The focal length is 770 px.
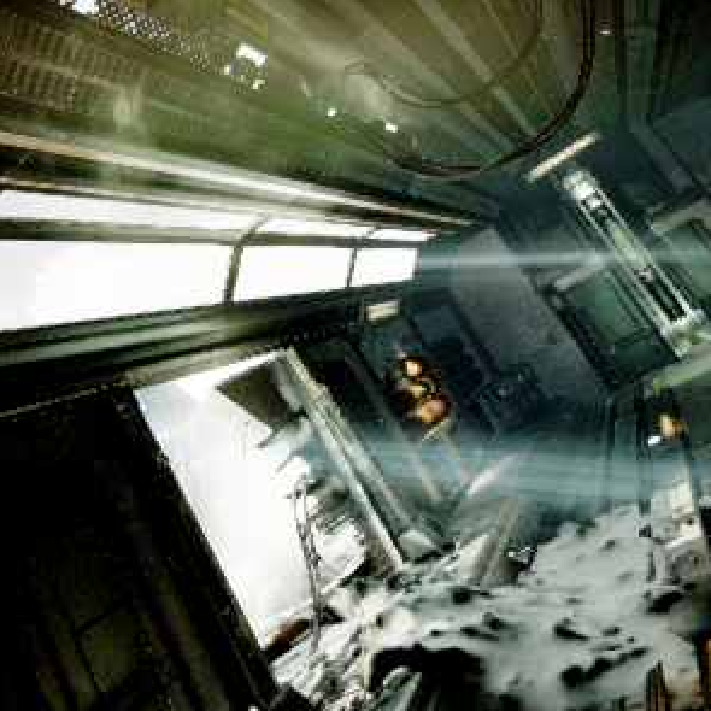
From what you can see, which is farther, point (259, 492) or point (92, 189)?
point (259, 492)

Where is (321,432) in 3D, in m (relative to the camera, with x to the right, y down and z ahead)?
(-0.44, 0.81, 9.23)

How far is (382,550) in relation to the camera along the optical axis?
970 cm

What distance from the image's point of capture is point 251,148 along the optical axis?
18.2 ft

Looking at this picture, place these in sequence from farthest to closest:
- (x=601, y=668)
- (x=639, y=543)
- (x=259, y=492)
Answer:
(x=259, y=492) > (x=639, y=543) > (x=601, y=668)

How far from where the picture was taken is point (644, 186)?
52.9ft

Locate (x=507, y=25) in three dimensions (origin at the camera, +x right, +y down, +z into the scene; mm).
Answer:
(1606, -3497, 7974)

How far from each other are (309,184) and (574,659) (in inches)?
157

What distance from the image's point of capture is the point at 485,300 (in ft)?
56.9

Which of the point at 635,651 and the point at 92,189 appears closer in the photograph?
the point at 92,189

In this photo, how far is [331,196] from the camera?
7.68 m

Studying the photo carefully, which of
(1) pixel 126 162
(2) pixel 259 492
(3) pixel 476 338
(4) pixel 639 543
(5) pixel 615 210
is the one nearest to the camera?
(1) pixel 126 162

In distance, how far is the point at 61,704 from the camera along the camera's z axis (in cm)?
443

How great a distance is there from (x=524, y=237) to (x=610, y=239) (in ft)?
5.53

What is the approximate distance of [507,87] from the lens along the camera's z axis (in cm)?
1011

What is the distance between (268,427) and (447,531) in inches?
88.1

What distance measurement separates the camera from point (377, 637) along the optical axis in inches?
269

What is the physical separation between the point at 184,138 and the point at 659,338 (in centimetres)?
1373

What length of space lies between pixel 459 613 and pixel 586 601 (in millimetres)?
966

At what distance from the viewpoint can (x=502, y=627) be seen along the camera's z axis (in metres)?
6.36

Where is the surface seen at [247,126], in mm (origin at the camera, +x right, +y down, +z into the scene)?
(-777, -1650, 5327)

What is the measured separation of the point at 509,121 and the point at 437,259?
15.2ft

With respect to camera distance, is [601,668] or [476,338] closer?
[601,668]
